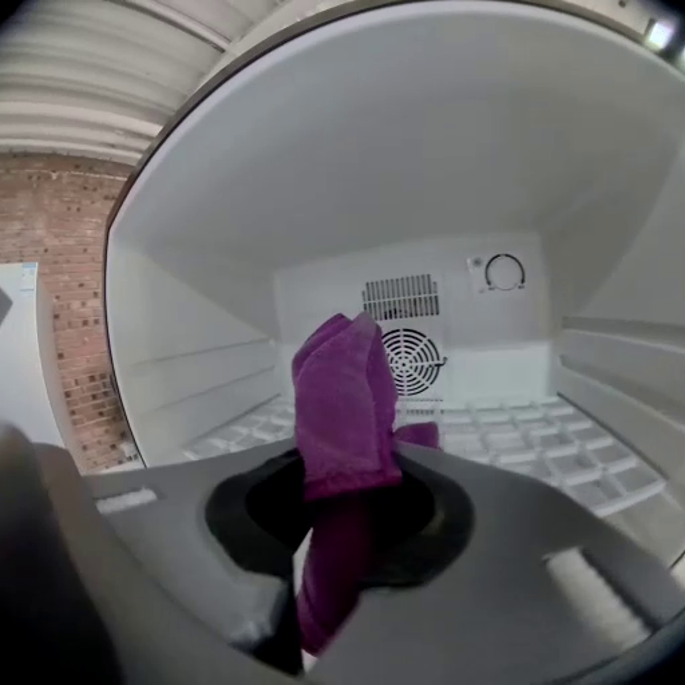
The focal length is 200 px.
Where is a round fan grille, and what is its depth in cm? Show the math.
Position in the image: (415, 363)
Edge pixels: (407, 329), (426, 390)
Span in pixels = sqrt((426 - 407)^2 + (390 - 329)^2) = 64 px
True span: about 7.3 cm
Distance from the camera = focal length * true span / span in pixels = 200 * 7.3 / 64 = 22.8 cm
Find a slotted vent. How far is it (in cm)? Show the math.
Position in the image: (410, 296)
Edge pixels: (362, 301), (437, 294)
Span in pixels = sqrt((437 - 362)^2 + (301 - 294)^2) = 75 px
True span: about 8.5 cm
Distance from the camera = focal length * true span / span in pixels = 200 * 8.5 / 75 = 22.7 cm
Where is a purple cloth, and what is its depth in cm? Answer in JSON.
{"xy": [341, 372], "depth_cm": 9.4}
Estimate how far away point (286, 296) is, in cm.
27.4
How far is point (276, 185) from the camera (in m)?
0.10
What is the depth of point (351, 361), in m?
0.10
